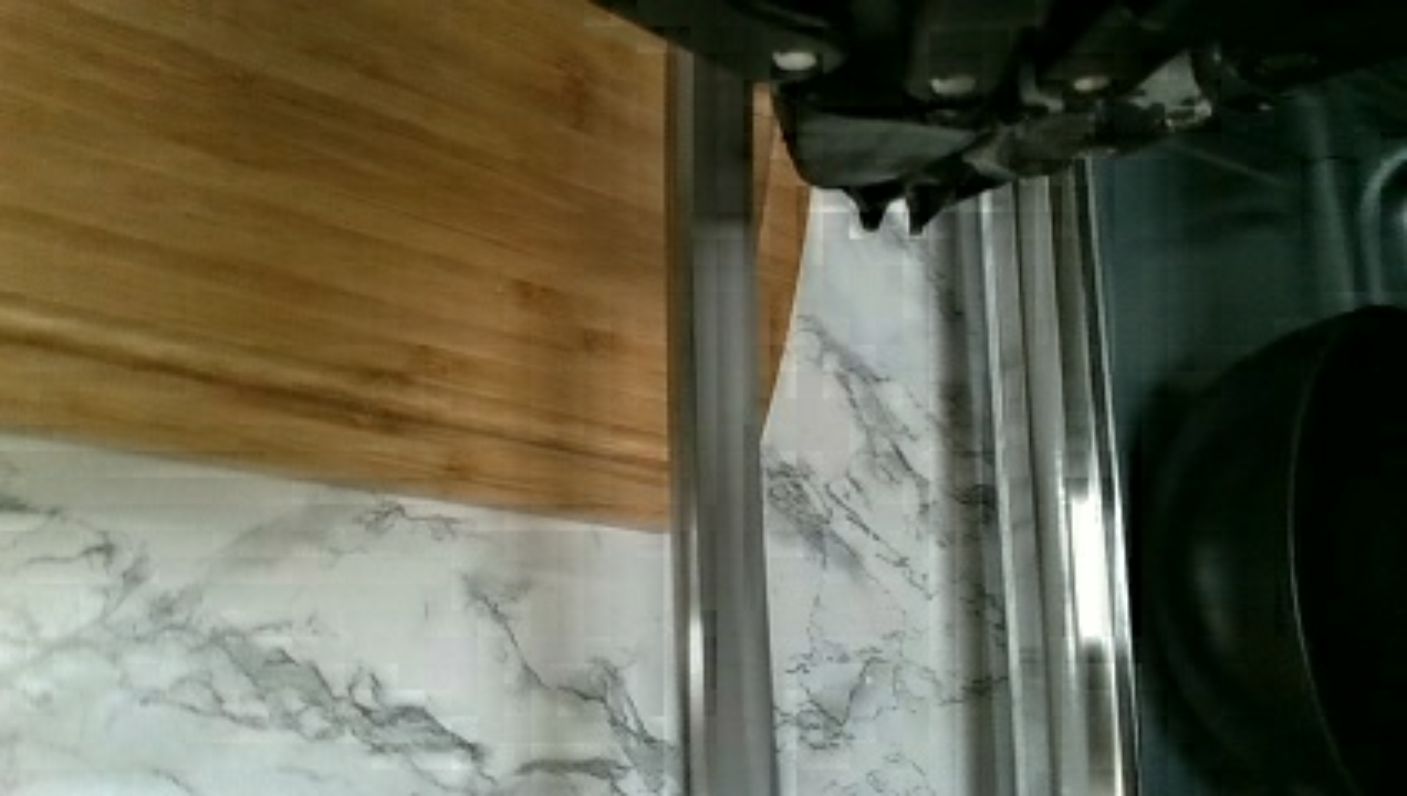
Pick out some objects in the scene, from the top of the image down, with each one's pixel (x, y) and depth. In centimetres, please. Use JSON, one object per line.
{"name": "metal sink", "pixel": [1219, 243], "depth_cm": 40.5}
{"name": "wooden cutting board", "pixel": [416, 247], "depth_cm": 23.6}
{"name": "black pan", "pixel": [1275, 545], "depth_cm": 28.5}

